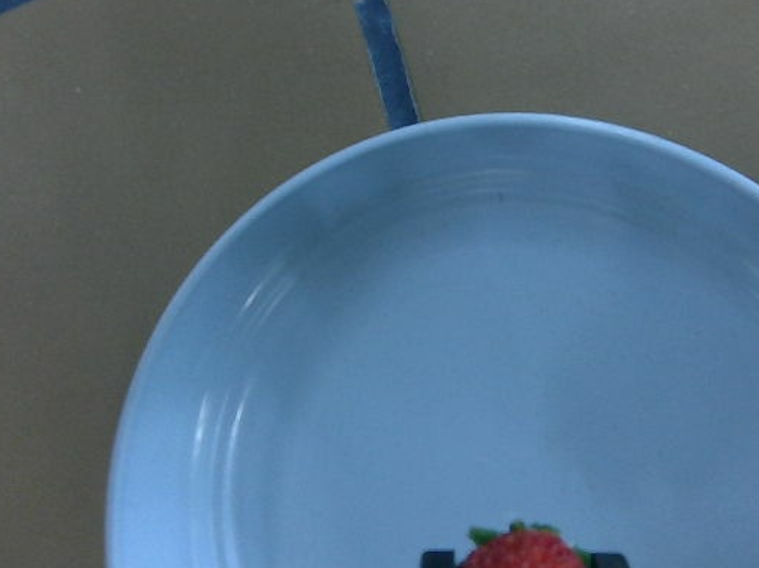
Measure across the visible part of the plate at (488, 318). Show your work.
Real size: about 10.1 cm
Edge pixels: (525, 114), (525, 517)
Apparent size = 517 - 114 = 403 px
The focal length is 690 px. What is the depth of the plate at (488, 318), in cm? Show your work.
Depth = focal length * real size / apparent size = 690 * 10.1 / 403 = 17.3 cm
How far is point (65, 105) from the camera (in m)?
0.215
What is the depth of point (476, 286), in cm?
18.2
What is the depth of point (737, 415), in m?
0.167
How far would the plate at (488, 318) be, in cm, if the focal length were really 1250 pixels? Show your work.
Depth = focal length * real size / apparent size = 1250 * 10.1 / 403 = 31.3 cm
